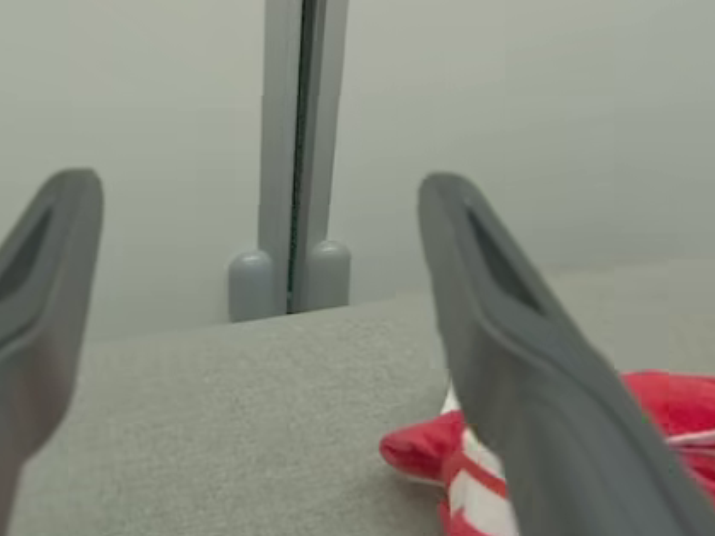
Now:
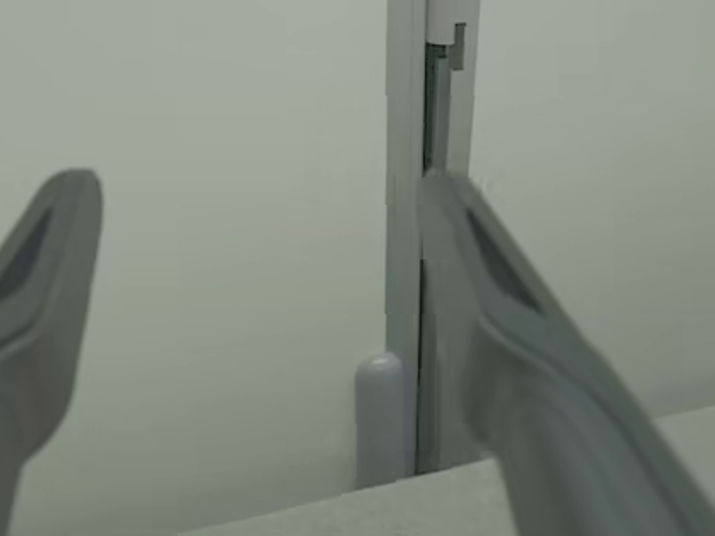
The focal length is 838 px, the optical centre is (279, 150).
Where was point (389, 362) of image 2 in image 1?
[260, 259]
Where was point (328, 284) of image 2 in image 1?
[204, 181]
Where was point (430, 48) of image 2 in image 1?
out of view
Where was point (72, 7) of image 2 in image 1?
out of view
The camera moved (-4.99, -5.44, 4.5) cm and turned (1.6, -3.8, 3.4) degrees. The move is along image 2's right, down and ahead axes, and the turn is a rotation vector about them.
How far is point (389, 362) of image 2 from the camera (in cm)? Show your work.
Same point in image 1: (260, 259)
Lens distortion: small
Without the rotation = (260, 259) rotated by (-1.6, 3.8, -3.4) degrees = (323, 282)
Parallax in y = 282 - 362 = -80 px
Pixels from centre = 282 - 150 = 132 px
Depth = (focal length * move down - pixels from centre * move ahead) / parallax = (838 * (-5.44) - 132 * 4.5) / (-80) = (-4558.72 - 594) / (-80) = -5152.72 / (-80) = 64.4 cm
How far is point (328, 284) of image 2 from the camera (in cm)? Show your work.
Same point in image 1: (204, 181)
Lens distortion: small
Without the rotation = (204, 181) rotated by (-1.6, 3.8, -3.4) degrees = (262, 207)
Parallax in y = 207 - 284 = -77 px
Pixels from centre = 207 - 150 = 57 px
Depth = (focal length * move down - pixels from centre * move ahead) / parallax = (838 * (-5.44) - 57 * 4.5) / (-77) = (-4558.72 - 256.5) / (-77) = -4815.22 / (-77) = 62.5 cm
